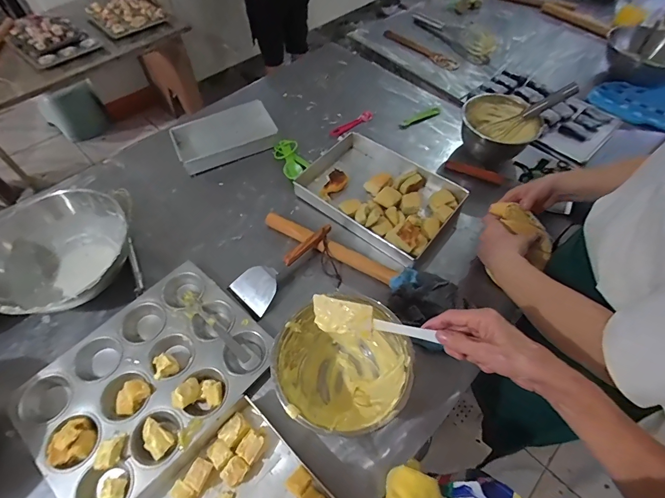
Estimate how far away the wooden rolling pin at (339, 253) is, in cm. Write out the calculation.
Edge pixels: (266, 216), (391, 278)
Physical size across the line of sight ≈ 27.2 cm
Size in pixels = √((391 − 266)² + (278 − 216)²) = 140 px
Focal length ≈ 360 px
Depth = focal length × physical size / size in pixels = 360 × 27.2 / 140 = 69.9 cm
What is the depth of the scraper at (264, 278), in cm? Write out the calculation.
Edge pixels: (329, 224), (249, 308)
Physical size across the line of sight ≈ 22.1 cm
Size in pixels = √((329 − 249)² + (308 − 224)²) = 116 px
Depth = focal length × physical size / size in pixels = 360 × 22.1 / 116 = 68.6 cm
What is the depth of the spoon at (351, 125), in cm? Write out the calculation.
Edge pixels: (330, 136), (372, 113)
Physical size across the line of sight ≈ 12.4 cm
Size in pixels = √((372 − 330)² + (136 − 113)²) = 48 px
Depth = focal length × physical size / size in pixels = 360 × 12.4 / 48 = 93.0 cm
